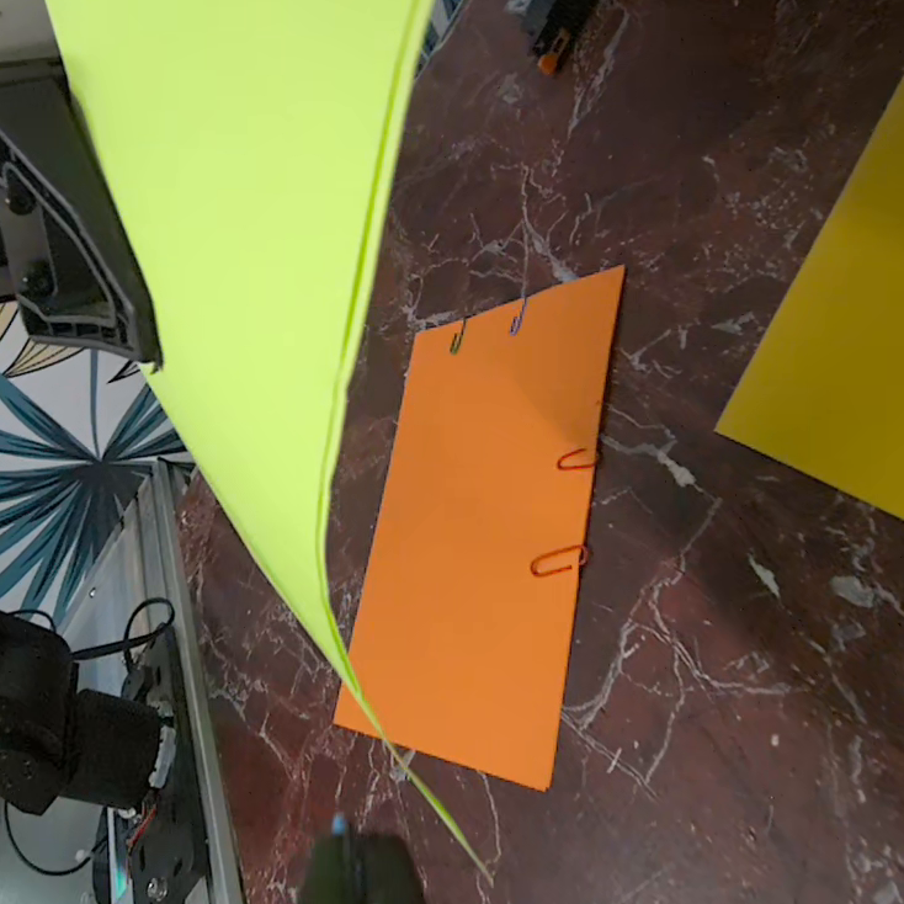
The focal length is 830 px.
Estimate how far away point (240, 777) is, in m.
0.486
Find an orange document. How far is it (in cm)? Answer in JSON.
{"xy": [461, 643], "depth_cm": 37.5}
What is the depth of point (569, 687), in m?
0.319
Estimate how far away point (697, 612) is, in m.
0.286
